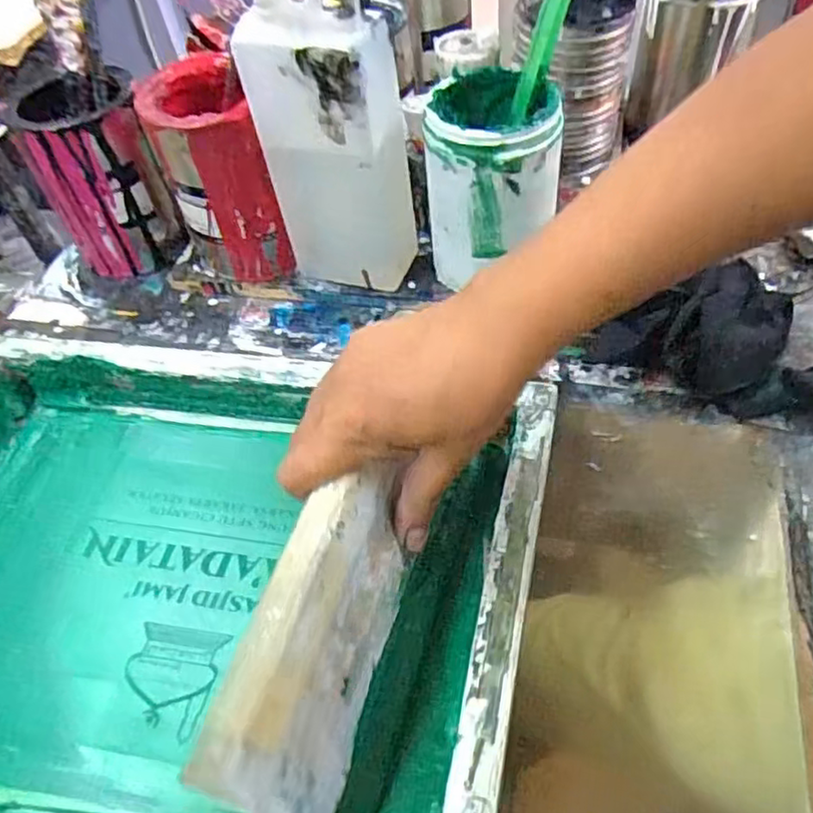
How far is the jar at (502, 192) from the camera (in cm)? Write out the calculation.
Edge pixels: (450, 75), (466, 284)
Real span ≈ 16.4 cm
Span in pixels = √((466 - 450)² + (284 - 75)²) = 210 px
Focal length ≈ 660 px
Depth = focal length · real span / span in pixels = 660 · 16.4 / 210 = 51.5 cm
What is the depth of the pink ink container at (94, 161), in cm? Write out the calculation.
Edge pixels: (54, 71), (129, 280)
Real span ≈ 19.9 cm
Span in pixels = √((129 - 54)² + (280 - 71)²) = 222 px
Depth = focal length · real span / span in pixels = 660 · 19.9 / 222 = 59.2 cm
